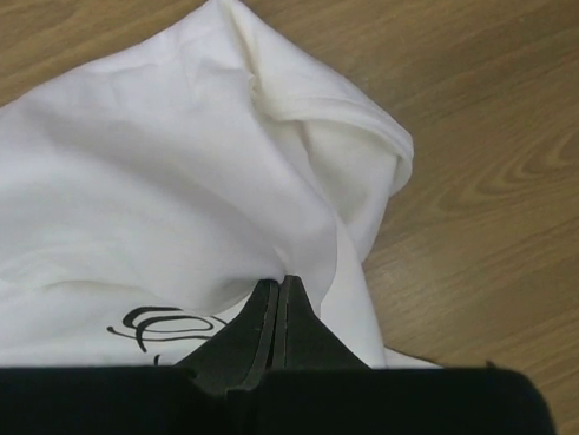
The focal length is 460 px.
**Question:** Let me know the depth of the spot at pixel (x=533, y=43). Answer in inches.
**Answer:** roughly 9.5 in

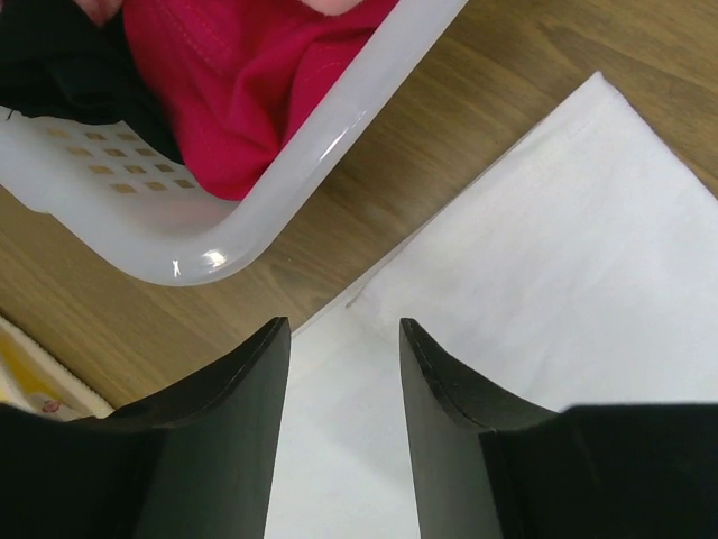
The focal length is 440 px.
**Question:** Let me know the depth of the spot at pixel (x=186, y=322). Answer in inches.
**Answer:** roughly 9.5 in

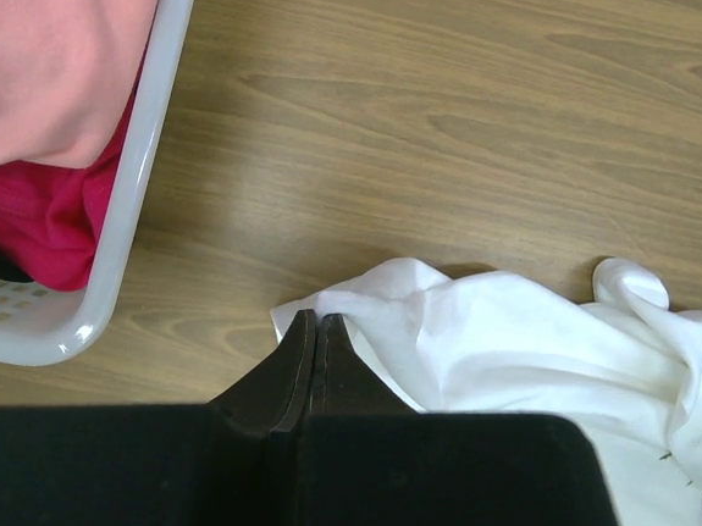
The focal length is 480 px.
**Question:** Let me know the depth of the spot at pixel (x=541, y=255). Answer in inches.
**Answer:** roughly 12.7 in

